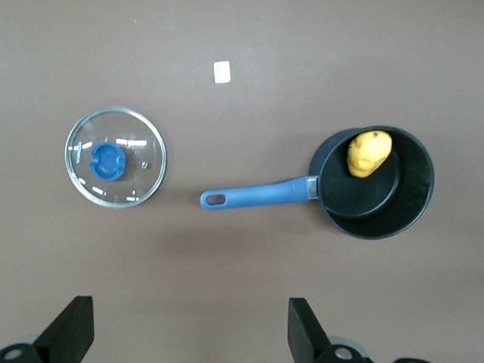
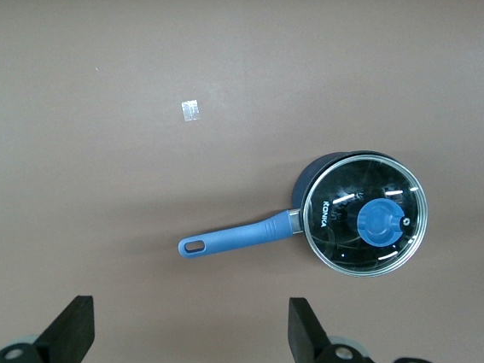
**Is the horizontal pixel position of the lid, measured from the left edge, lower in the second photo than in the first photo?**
No

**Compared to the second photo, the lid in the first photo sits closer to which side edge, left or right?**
Left

